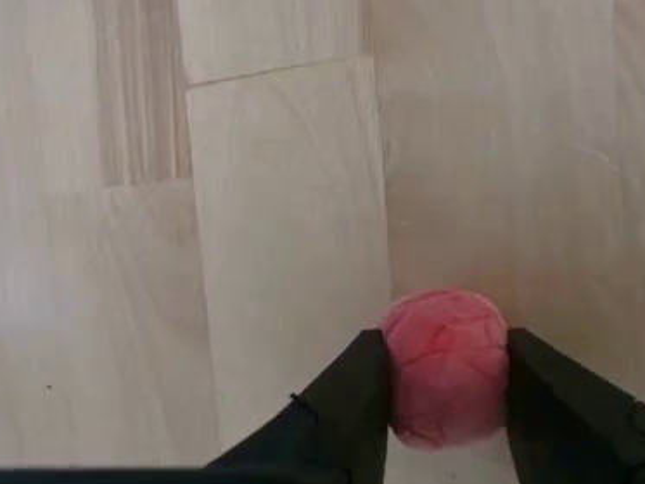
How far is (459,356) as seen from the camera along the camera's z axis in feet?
0.302

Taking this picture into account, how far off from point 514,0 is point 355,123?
39 mm

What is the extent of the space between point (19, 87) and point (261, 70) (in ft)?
0.236

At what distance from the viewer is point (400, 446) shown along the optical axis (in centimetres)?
11.9

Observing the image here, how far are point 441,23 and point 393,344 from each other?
0.209ft

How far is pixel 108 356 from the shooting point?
0.497 feet

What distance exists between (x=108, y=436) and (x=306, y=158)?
0.092 meters

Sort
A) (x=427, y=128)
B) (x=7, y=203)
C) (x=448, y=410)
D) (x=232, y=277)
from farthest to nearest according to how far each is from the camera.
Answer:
(x=7, y=203), (x=232, y=277), (x=427, y=128), (x=448, y=410)

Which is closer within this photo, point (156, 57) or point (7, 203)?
point (156, 57)

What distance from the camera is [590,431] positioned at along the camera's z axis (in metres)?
0.063

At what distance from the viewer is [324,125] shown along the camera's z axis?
0.400 feet

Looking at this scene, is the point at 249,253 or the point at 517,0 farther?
the point at 249,253

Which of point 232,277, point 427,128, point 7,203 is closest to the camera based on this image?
point 427,128

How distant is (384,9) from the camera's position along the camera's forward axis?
115 mm

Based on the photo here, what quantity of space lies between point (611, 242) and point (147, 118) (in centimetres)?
10.8

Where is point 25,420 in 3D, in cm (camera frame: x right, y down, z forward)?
(-8.2, 5.0, 16.5)

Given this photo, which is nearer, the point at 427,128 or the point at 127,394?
the point at 427,128

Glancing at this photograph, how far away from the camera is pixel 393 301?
0.118 meters

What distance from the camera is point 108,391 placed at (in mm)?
152

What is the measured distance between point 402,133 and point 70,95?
0.088 metres

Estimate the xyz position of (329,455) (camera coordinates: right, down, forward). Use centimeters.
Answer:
(0.1, 2.3, 6.0)

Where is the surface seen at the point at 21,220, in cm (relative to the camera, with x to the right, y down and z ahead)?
(-8.0, -0.6, 16.1)

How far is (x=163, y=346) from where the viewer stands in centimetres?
14.4
